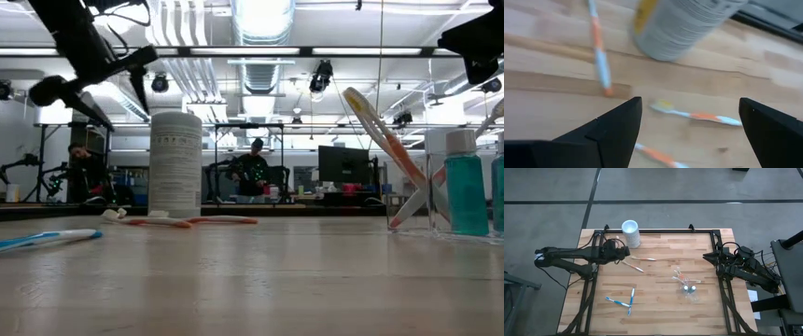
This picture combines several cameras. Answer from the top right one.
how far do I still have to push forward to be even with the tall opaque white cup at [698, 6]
3.8 inches.
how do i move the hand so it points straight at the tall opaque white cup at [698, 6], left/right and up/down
Right by 0.5 inches, up by 2.3 inches.
